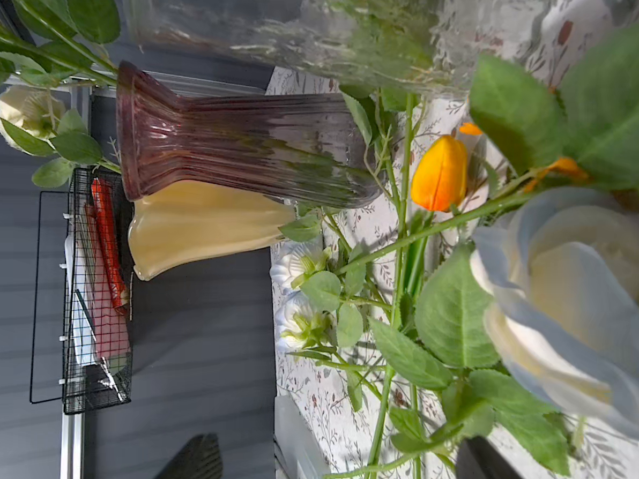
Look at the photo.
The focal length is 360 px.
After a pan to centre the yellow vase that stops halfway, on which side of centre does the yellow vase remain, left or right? left
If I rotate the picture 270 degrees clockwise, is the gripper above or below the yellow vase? above
